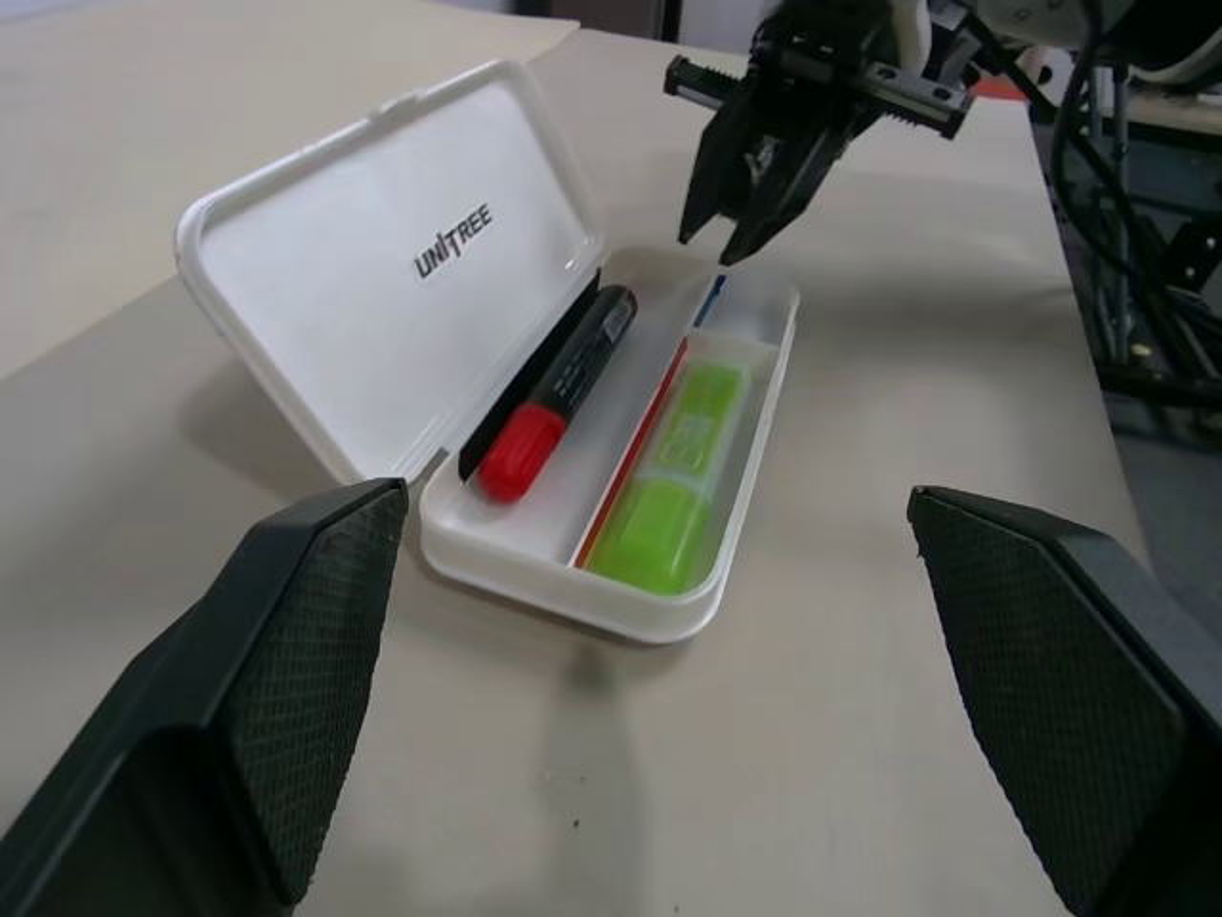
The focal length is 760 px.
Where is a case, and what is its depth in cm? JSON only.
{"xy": [388, 268], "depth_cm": 22.1}
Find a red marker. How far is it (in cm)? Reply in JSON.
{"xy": [527, 440], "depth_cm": 22.9}
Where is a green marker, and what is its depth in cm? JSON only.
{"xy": [646, 545], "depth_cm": 19.3}
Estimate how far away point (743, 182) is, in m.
0.27
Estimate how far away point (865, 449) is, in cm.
26.0
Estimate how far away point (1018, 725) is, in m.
0.08
